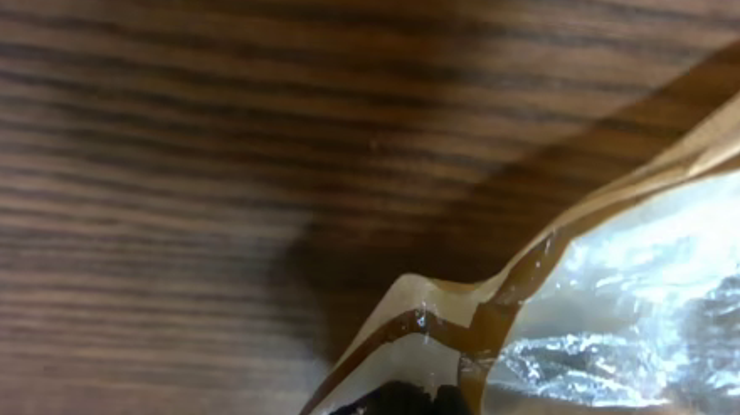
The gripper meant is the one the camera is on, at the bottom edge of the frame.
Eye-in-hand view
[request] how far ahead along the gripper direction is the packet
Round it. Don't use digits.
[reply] one centimetre
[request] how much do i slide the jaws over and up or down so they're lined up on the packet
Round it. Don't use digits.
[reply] five centimetres right / zero centimetres up
